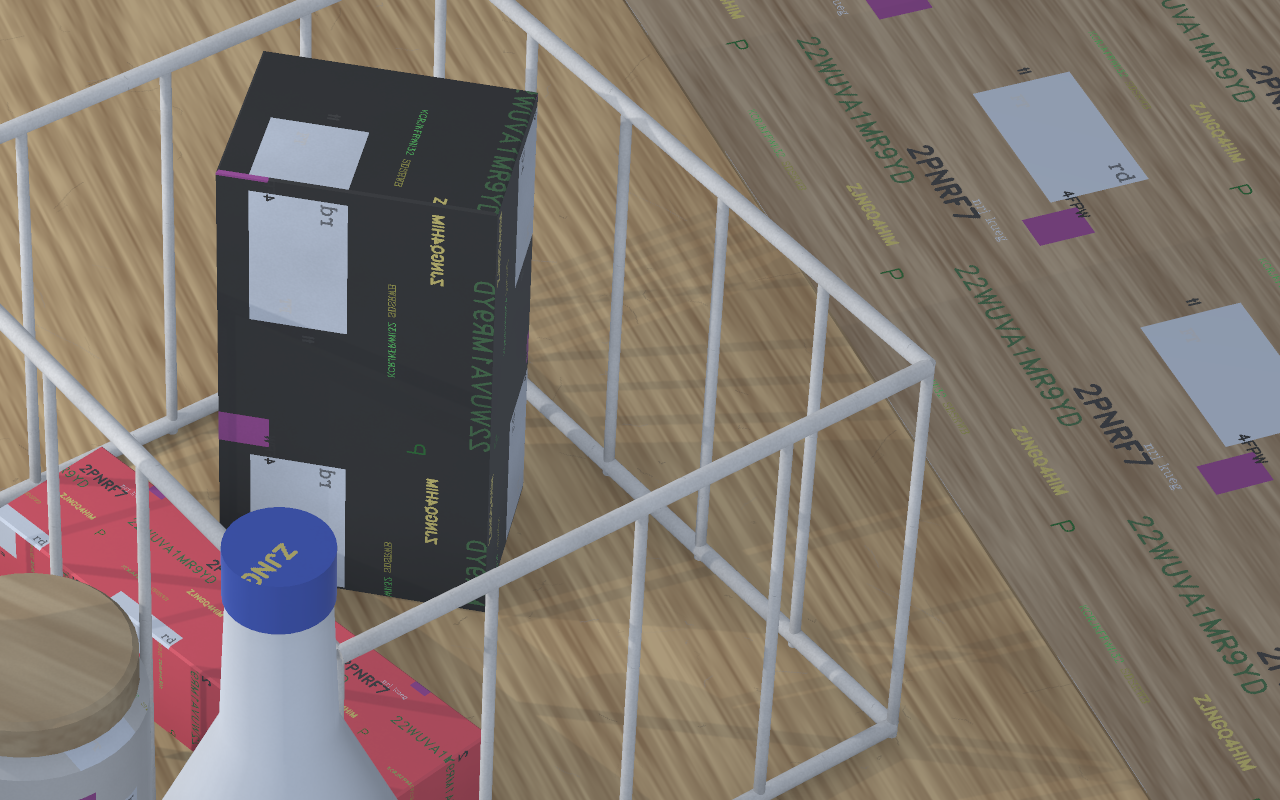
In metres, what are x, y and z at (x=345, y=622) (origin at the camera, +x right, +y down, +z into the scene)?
(-0.098, 0.074, 1.841)

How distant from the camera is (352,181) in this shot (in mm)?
1740

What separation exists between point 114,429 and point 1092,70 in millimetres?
1588

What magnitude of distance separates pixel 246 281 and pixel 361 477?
3.38 inches

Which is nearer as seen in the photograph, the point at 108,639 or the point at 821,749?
the point at 108,639

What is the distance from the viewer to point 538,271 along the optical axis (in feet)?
6.489

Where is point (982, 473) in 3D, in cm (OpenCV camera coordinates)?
(18.0, 3.9, 292.5)

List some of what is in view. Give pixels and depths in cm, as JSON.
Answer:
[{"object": "box", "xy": [377, 315], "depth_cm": 176.8}]

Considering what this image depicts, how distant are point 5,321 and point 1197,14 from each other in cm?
162.6

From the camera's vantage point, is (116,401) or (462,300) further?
(116,401)

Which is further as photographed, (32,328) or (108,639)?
(32,328)

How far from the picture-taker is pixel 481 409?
178.6 cm

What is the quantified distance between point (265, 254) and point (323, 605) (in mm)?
346

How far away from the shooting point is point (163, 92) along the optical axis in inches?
71.09

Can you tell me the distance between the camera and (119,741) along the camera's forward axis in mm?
1673

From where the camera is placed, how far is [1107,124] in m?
3.148

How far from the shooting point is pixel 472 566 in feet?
6.014

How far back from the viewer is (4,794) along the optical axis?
1.665 meters
